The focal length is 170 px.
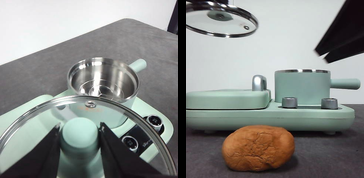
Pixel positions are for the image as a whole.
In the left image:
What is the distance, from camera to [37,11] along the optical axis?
61.4 cm

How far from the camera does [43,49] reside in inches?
28.07

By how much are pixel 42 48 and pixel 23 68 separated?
14.8 centimetres

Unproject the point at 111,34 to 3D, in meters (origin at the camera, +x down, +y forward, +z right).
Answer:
(-0.270, 0.841, 0.108)

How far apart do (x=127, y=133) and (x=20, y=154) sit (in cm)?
21.5

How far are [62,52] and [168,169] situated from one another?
627mm

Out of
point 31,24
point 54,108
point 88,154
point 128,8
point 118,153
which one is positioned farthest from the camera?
point 128,8

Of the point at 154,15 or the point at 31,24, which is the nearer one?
the point at 31,24

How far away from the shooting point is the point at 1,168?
0.895 feet

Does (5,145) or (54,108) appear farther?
(54,108)

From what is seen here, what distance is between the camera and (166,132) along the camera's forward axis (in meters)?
0.375

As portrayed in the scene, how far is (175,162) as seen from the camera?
38.8 cm

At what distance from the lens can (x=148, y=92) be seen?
55.1cm

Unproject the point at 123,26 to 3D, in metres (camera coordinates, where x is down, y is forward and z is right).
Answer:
(-0.330, 0.910, 0.183)

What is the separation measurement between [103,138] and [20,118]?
10.8 cm

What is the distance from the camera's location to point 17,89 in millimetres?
529

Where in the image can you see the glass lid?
[81,137]

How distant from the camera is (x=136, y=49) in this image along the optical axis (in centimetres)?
74.2
